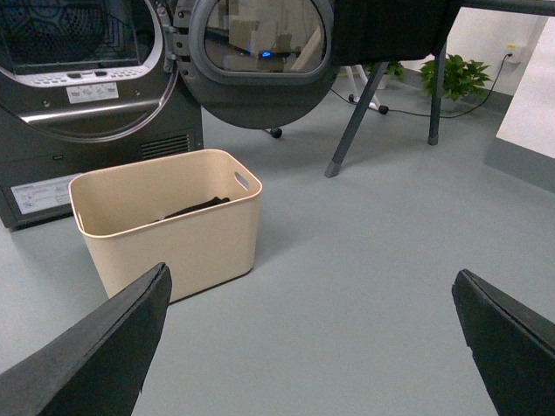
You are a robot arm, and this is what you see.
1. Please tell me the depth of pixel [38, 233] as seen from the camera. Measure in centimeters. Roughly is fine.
around 97 cm
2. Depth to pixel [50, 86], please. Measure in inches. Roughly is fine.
around 35 in
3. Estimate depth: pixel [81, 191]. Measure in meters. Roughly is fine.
around 0.80 m
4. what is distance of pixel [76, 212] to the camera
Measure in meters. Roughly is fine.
around 0.68 m
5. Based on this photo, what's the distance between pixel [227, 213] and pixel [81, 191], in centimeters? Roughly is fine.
around 36 cm
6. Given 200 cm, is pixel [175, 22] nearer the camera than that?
yes
